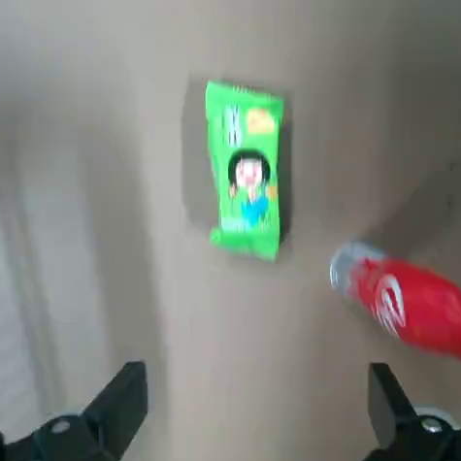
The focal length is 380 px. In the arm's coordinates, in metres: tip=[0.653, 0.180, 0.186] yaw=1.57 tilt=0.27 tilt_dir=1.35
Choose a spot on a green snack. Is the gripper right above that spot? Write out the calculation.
Green snack: pixel (244, 116)
Where the gripper would land: (219, 264)
Error right in the picture ≈ 0.020 m
Error up in the picture ≈ 0.119 m
Picture right, in the arm's axes = (cos(yaw), sin(yaw)) = (cos(1.57), sin(1.57)) = (0.001, 1.000)
Picture up, in the arm's axes = (-sin(yaw), cos(yaw)) = (-1.000, 0.001)
Move = error right × picture right + error up × picture up = 0.020 × (0.001, 1.000) + 0.119 × (-1.000, 0.001) = (-0.119, 0.020) m
New position = tip + move = (0.653, 0.180) + (-0.119, 0.020) = (0.534, 0.200) m
Length of the move = √((-0.119)² + 0.020²) = 0.121 m
Lined up (within 0.02 m)? 0.121 ≥ 0.02, so no
